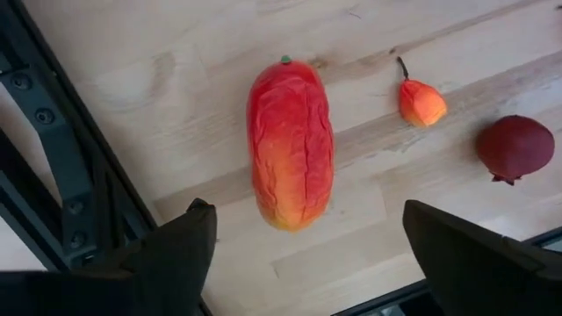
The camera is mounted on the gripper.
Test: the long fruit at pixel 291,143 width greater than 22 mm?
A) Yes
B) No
A
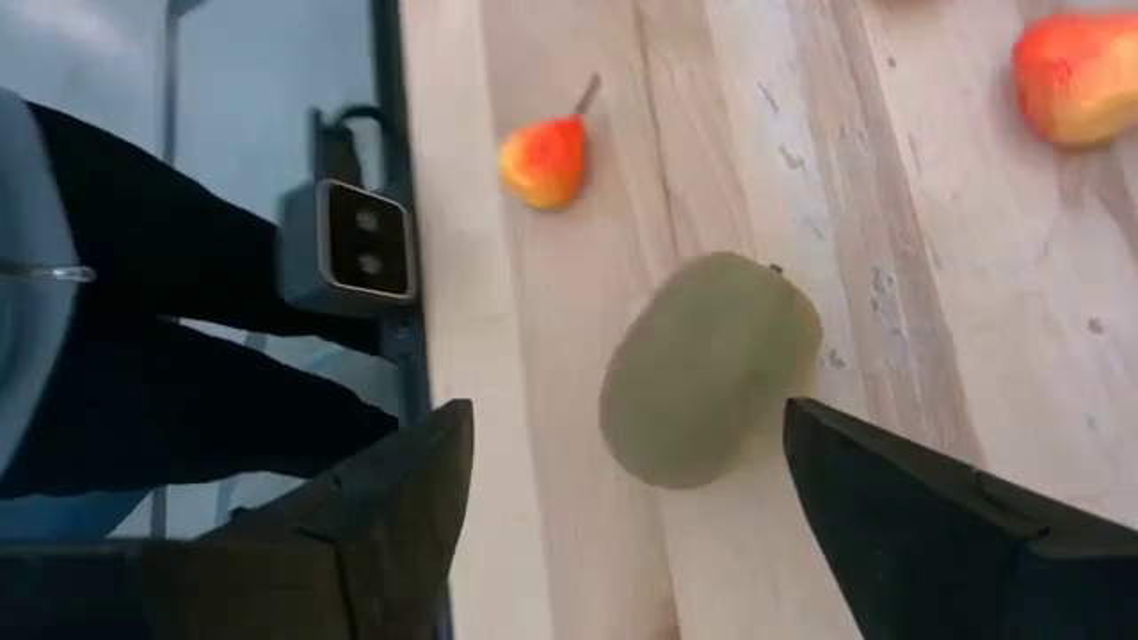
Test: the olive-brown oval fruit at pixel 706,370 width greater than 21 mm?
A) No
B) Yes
B
